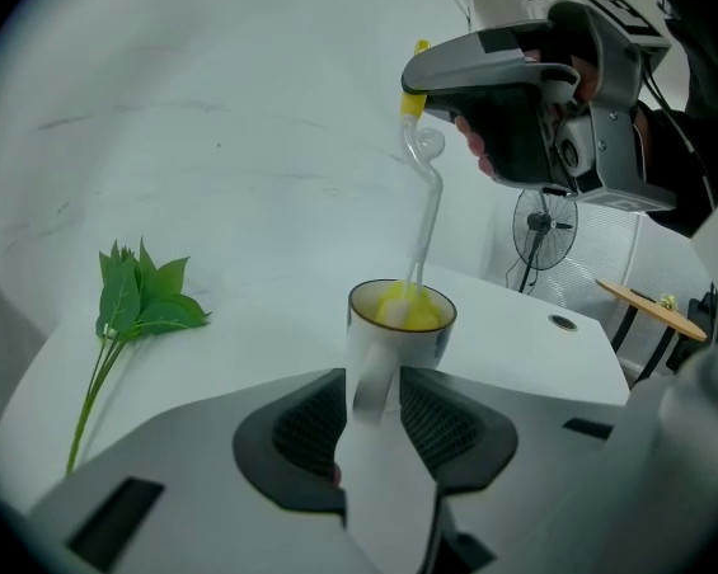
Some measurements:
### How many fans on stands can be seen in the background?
There is one fan.

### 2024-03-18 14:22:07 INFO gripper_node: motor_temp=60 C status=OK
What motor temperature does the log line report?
60 C

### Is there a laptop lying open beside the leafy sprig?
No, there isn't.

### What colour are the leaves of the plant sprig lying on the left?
Green

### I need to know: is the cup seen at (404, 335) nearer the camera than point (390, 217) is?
Yes

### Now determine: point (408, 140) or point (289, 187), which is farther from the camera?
That's point (289, 187).

